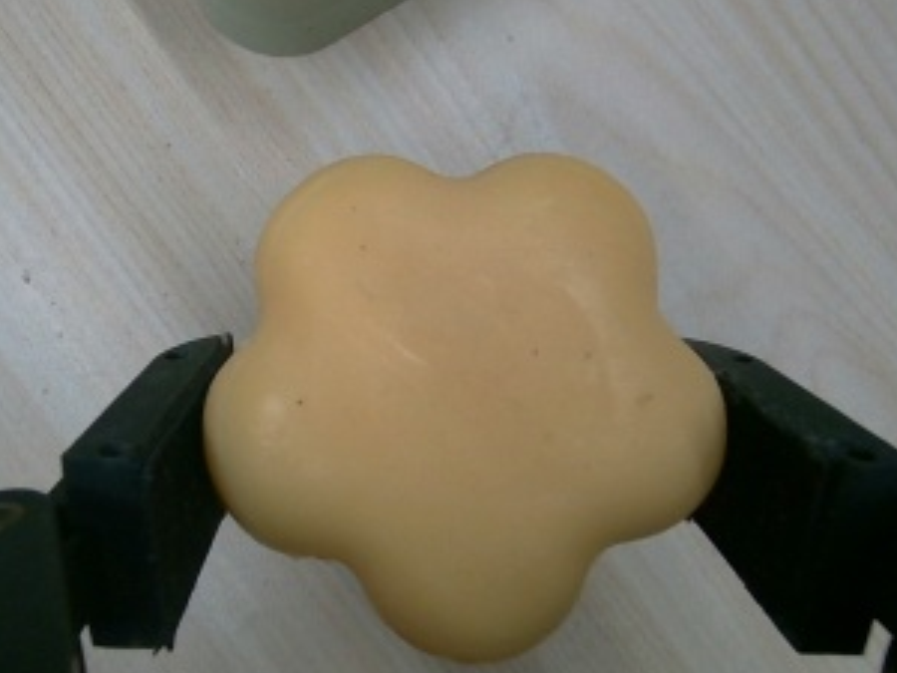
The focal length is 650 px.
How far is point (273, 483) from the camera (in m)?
0.069
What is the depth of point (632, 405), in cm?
7.0
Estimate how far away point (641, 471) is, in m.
0.069
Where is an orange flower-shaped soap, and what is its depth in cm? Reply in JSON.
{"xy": [467, 420], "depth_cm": 6.9}
